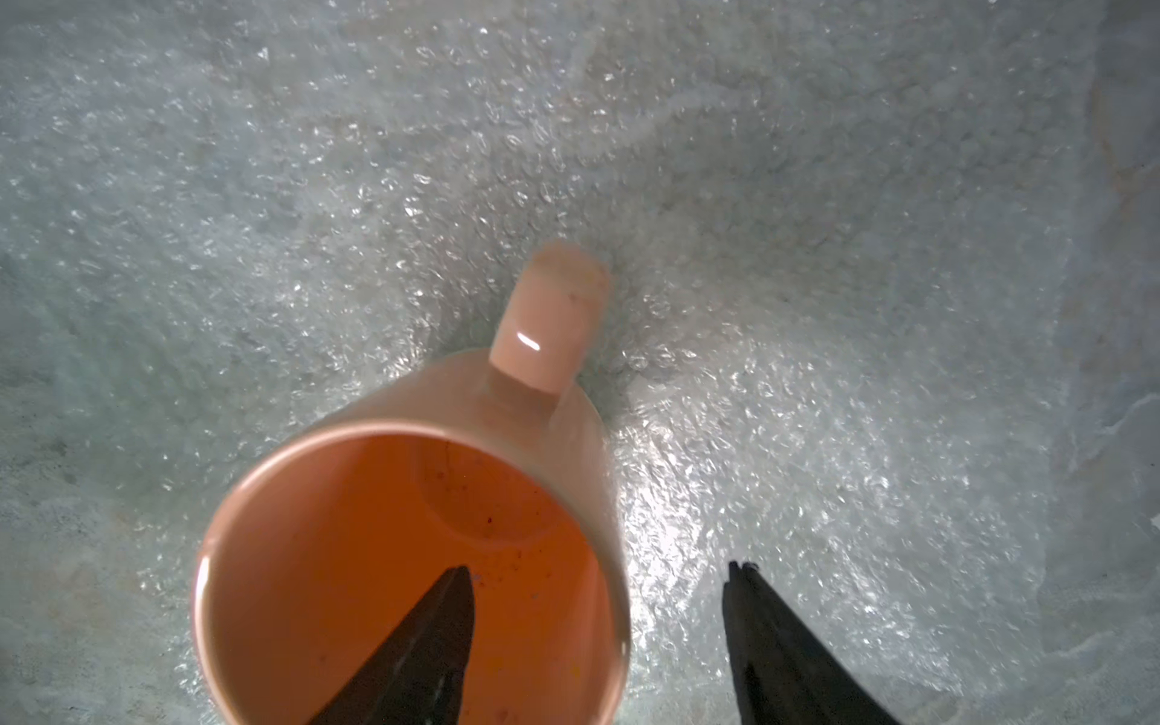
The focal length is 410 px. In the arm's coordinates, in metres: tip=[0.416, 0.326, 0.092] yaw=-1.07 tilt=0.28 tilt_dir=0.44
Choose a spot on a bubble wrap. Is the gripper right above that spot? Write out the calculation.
Bubble wrap: pixel (287, 179)
Where the gripper would land: (592, 590)
Error right in the image ≈ -0.113 m
Error up in the image ≈ 0.100 m
Image right, in the arm's axes = (cos(yaw), sin(yaw)) = (cos(-1.07), sin(-1.07)) = (0.480, -0.877)
Image up, in the arm's axes = (-sin(yaw), cos(yaw)) = (0.877, 0.480)
Move = error right × image right + error up × image up = -0.113 × (0.480, -0.877) + 0.100 × (0.877, 0.480) = (0.033, 0.147) m
Target = tip + move = (0.416, 0.326) + (0.033, 0.147) = (0.449, 0.473) m
Length of the move = √(0.033² + 0.147²) = 0.151 m
Lined up (within 0.02 m)? 0.151 ≥ 0.02, so no
